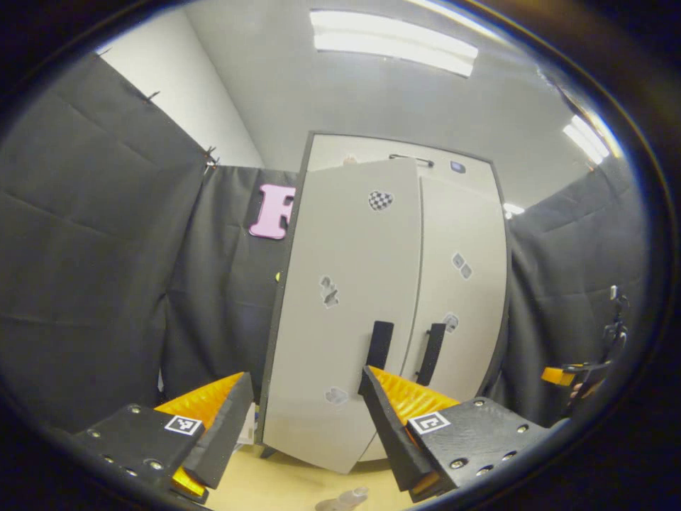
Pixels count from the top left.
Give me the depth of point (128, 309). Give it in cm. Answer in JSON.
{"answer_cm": 54.8}
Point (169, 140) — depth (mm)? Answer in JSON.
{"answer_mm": 732}
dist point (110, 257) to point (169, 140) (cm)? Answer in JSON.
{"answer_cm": 70.1}
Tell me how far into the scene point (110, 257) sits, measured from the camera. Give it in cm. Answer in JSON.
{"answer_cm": 49.0}
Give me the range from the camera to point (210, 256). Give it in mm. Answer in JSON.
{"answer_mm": 905}
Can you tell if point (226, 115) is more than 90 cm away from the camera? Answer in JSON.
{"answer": true}
